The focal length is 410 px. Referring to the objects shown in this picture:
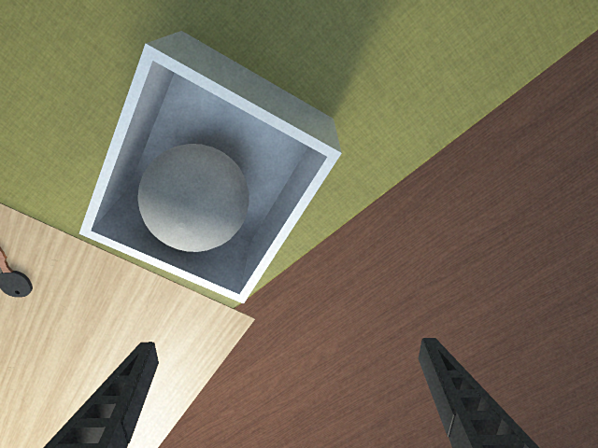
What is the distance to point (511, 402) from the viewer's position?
150.8 cm

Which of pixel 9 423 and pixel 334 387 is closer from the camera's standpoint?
pixel 9 423

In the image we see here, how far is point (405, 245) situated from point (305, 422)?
860mm

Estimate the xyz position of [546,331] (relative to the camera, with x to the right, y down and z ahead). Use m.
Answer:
(0.804, 0.351, 1.329)

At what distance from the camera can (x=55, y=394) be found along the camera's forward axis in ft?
1.40

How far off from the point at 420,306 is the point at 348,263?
28.8cm

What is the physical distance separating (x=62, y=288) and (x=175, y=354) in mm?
117

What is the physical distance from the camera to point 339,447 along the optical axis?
5.431 feet

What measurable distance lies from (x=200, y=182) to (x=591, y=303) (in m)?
1.44

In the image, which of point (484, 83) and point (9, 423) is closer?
point (484, 83)

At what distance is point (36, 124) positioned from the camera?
11.16 inches

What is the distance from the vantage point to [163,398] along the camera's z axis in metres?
0.43

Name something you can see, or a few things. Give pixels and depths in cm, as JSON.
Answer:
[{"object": "key", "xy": [13, 280], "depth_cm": 34.6}, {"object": "ball", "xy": [193, 197], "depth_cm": 23.4}, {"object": "bin", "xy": [222, 126], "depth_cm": 28.0}]

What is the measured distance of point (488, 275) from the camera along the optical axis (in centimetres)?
121.8

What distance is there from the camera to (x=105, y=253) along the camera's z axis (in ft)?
1.10

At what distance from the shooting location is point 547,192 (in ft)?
3.54

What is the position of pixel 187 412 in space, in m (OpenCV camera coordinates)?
(-0.423, 0.713, 1.549)

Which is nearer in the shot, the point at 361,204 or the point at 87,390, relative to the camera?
the point at 361,204
